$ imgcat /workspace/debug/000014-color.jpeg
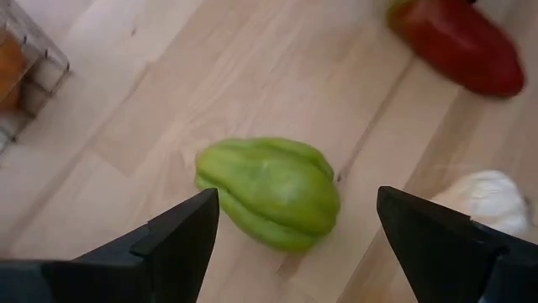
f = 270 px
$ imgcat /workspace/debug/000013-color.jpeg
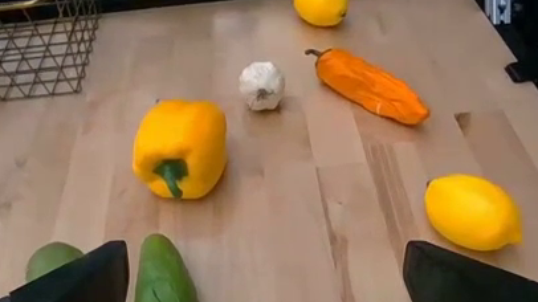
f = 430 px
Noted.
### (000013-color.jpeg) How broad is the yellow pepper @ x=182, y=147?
2.9 inches

